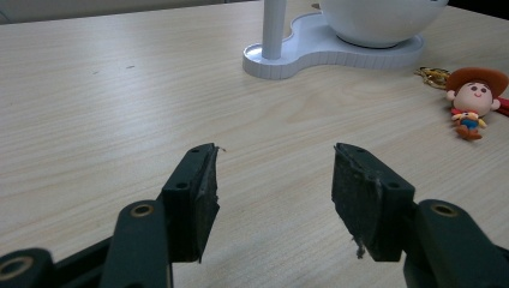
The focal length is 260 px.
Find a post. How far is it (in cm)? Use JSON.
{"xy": [273, 27], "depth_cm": 24.5}
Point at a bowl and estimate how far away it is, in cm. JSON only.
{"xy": [379, 19], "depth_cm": 25.3}
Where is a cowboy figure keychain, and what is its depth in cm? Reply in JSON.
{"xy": [474, 99], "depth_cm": 20.4}
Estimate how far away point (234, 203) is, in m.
0.146
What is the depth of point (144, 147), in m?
0.176
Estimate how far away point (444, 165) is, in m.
0.177
